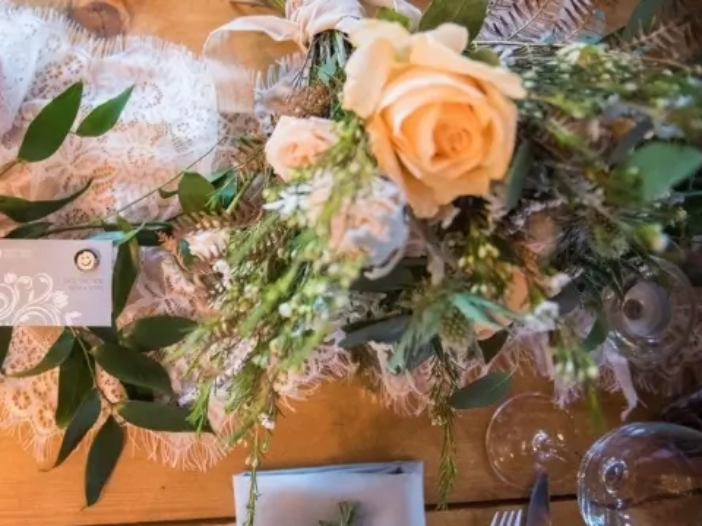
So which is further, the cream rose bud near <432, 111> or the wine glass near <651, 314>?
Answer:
That's the wine glass.
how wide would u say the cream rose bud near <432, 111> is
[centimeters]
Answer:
roughly 9.9 centimetres
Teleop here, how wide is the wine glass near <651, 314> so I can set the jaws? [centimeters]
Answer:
7.1 centimetres, roughly.
